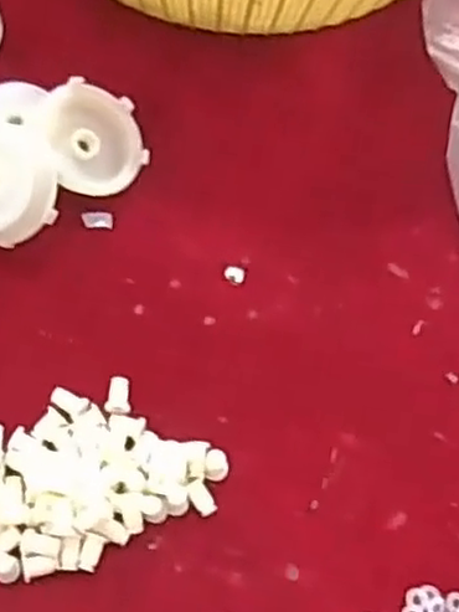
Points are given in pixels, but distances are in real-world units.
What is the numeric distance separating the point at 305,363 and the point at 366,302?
4.7cm

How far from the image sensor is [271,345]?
1.332 feet

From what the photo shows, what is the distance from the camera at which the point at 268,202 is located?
1.459ft

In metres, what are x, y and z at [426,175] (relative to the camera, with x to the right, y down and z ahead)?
(0.104, -0.069, 0.453)

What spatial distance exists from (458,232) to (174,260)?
0.148 metres

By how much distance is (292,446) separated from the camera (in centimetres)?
38.2

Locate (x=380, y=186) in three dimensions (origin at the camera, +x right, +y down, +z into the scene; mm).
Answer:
(79, -63, 451)

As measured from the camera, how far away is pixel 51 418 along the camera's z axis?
371 mm

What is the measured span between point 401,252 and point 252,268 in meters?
0.077

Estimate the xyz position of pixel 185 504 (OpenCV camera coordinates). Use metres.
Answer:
(-0.019, 0.088, 0.359)

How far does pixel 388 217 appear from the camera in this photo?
44.3cm

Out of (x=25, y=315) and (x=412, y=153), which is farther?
(x=412, y=153)

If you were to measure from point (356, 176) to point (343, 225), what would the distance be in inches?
1.21

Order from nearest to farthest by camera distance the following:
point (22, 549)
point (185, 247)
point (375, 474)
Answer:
1. point (22, 549)
2. point (375, 474)
3. point (185, 247)

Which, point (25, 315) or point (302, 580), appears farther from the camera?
point (25, 315)

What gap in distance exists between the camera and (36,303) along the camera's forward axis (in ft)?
1.332

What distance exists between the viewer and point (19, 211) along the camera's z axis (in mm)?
395

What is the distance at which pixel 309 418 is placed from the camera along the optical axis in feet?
1.277

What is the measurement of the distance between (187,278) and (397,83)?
16.6 cm

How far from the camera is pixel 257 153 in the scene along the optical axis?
45.6 cm

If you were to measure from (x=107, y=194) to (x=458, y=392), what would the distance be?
201mm

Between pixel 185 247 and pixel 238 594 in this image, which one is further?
pixel 185 247

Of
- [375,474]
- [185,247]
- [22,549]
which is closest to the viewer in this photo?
[22,549]
